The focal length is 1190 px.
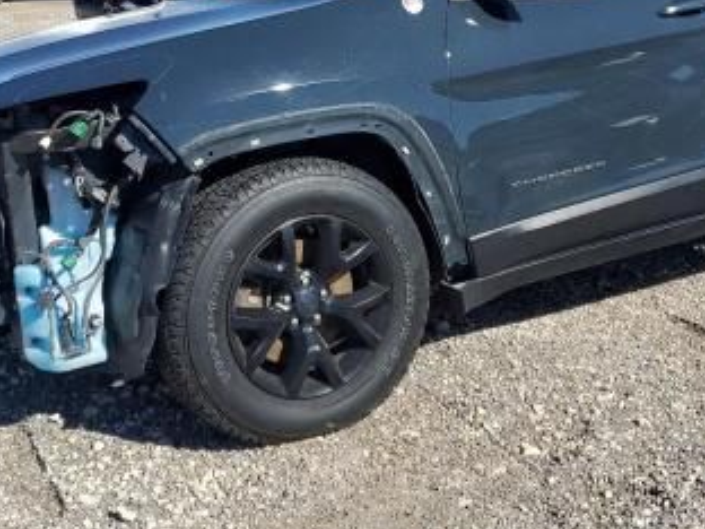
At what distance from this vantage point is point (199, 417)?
11.8ft

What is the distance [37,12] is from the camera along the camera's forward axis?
15.0 m

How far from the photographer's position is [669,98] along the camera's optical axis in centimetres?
401

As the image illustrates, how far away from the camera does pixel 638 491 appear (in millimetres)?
3384

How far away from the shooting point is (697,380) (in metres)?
4.05

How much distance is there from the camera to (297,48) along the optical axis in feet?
11.5

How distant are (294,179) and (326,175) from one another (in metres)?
0.10

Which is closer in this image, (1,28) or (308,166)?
(308,166)

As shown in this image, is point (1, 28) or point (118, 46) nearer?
point (118, 46)

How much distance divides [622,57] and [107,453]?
207cm

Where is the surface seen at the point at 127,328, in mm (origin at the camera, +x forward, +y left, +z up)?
(3439, 628, -177)

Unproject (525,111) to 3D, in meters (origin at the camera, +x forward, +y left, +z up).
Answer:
(3.77, -0.55, 0.49)

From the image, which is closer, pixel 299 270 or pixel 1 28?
pixel 299 270

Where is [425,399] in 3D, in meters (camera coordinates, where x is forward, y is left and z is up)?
(4.04, -0.25, -0.45)

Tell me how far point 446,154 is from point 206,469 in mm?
1185

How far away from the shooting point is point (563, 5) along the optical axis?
151 inches

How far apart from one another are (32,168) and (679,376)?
2.23 metres

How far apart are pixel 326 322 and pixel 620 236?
1.12m

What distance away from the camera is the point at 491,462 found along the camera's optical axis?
3609 millimetres

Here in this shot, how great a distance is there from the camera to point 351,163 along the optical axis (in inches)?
148

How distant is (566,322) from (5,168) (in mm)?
2219
